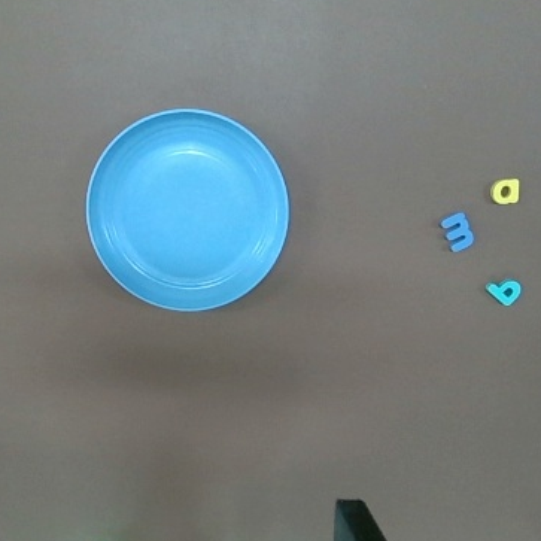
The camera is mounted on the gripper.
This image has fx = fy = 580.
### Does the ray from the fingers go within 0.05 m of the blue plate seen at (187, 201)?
Nope.

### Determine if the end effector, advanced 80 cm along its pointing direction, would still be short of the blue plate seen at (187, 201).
Nope.

